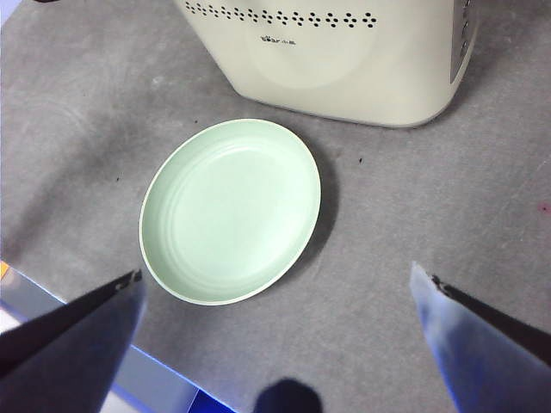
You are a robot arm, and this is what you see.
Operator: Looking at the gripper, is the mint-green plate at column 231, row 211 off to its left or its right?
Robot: left
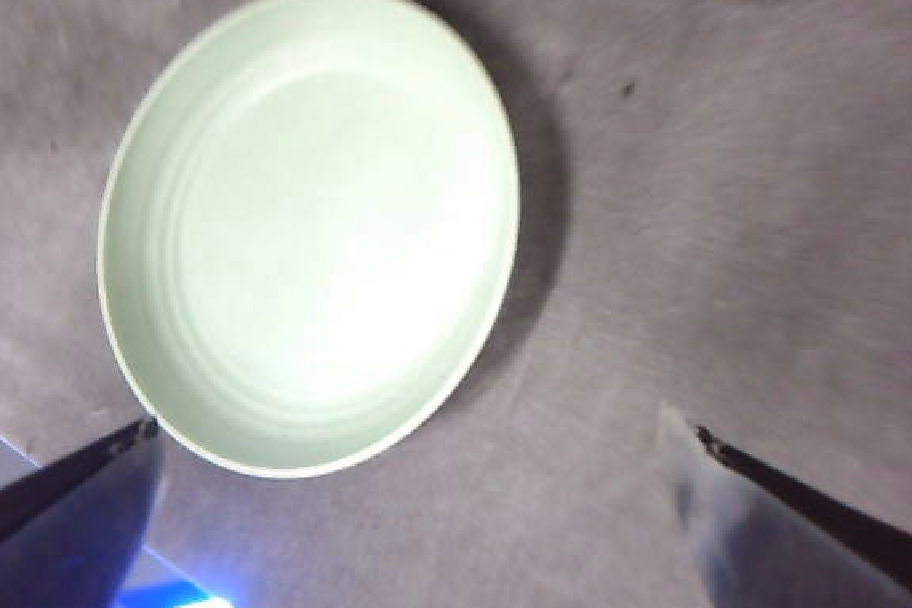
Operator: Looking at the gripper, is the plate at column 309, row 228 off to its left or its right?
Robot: left
